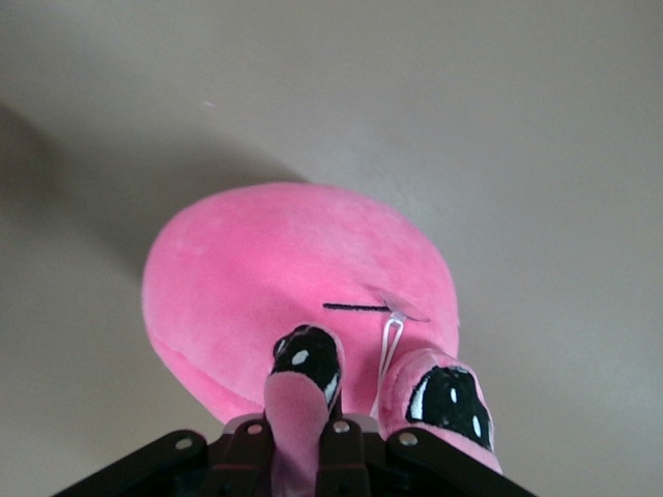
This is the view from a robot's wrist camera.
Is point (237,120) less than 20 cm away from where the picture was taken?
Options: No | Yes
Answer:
No
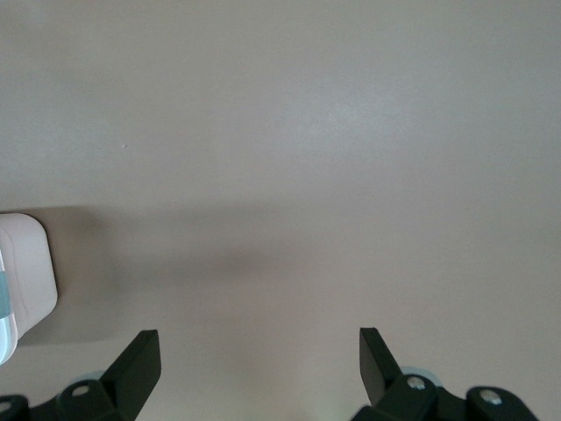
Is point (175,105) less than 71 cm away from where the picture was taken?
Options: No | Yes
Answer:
Yes
